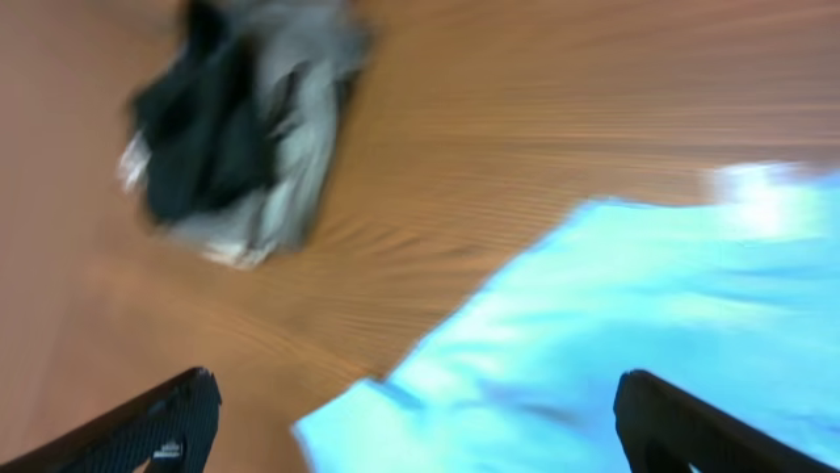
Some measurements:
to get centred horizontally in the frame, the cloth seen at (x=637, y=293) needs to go left.
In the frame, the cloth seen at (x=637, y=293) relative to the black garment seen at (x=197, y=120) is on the right.
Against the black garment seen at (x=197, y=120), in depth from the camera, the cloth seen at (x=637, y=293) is closer.
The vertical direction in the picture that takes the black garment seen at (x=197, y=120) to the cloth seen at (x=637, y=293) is down.
